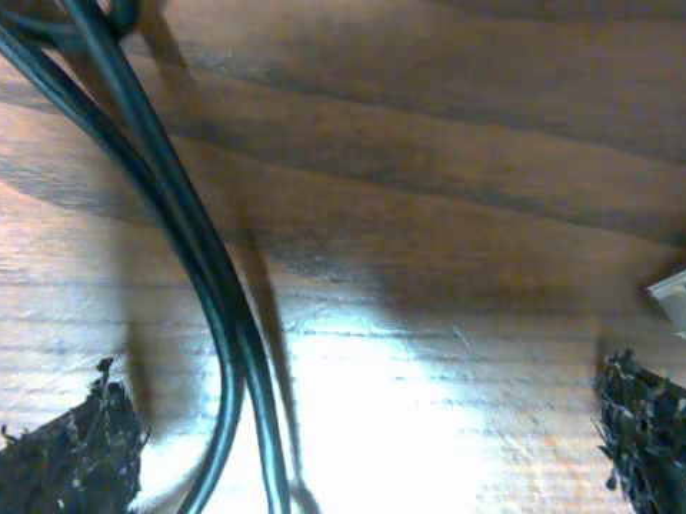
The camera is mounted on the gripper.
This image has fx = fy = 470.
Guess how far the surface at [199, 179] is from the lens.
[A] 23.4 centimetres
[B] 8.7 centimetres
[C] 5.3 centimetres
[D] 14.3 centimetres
B

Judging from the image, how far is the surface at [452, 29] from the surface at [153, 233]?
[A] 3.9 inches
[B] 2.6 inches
B

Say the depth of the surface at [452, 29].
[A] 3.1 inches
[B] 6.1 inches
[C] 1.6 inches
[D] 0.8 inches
A

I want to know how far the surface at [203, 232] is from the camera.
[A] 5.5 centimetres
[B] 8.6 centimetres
B

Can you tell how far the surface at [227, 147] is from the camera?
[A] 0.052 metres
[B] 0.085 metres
B

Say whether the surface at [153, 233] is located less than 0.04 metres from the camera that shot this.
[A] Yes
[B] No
B

